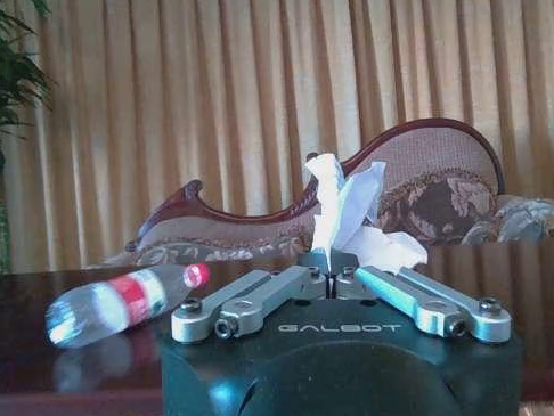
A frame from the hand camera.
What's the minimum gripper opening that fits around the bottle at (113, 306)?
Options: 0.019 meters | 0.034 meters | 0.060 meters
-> 0.060 meters
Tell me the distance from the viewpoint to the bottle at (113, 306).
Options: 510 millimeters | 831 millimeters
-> 510 millimeters
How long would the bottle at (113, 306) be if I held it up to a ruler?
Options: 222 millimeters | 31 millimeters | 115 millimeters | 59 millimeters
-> 222 millimeters
